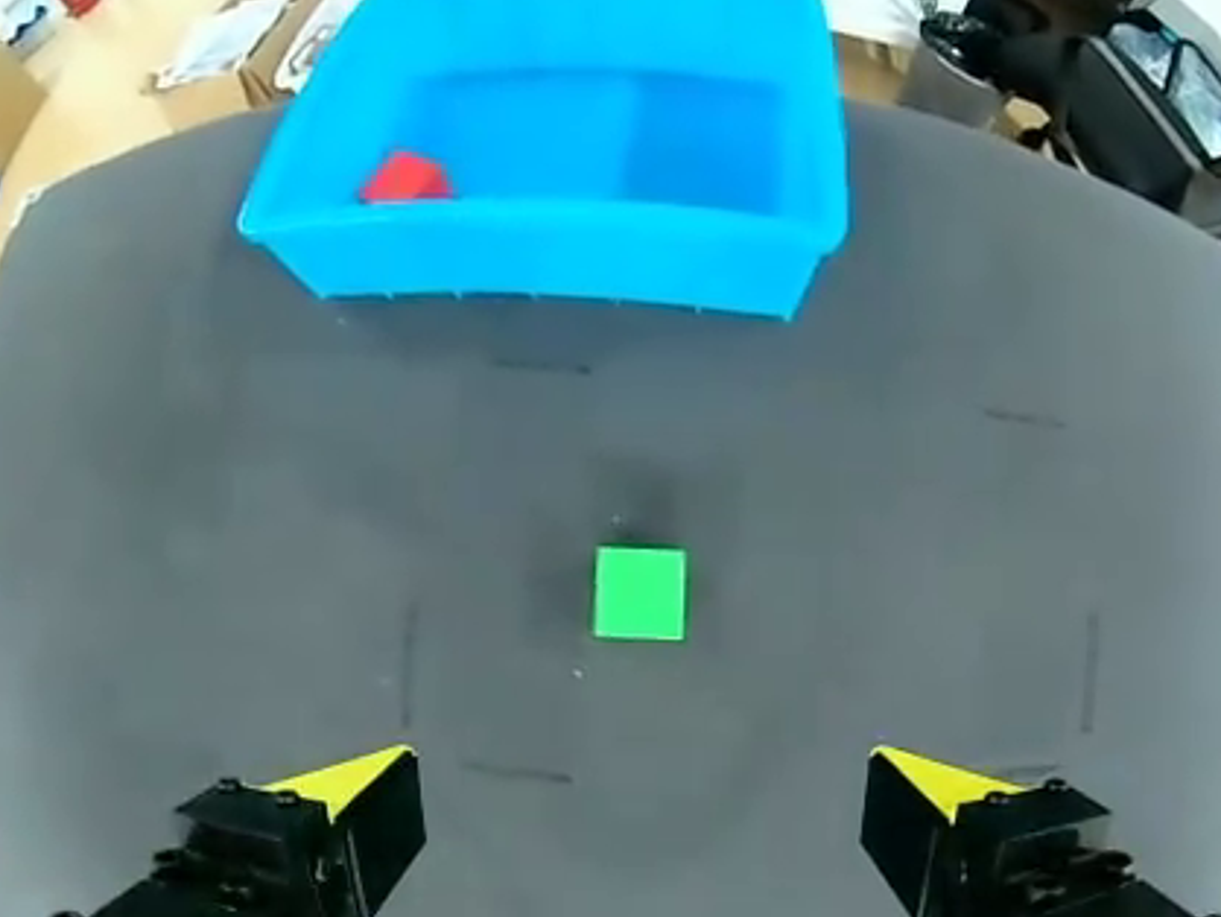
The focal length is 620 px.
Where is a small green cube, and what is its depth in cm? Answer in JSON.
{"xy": [635, 591], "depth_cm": 19.9}
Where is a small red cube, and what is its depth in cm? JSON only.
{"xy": [401, 176], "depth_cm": 21.3}
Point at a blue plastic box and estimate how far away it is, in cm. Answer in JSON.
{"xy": [617, 258], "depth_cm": 20.6}
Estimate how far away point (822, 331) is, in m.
0.242
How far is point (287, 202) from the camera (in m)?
0.190
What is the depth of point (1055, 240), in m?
0.255
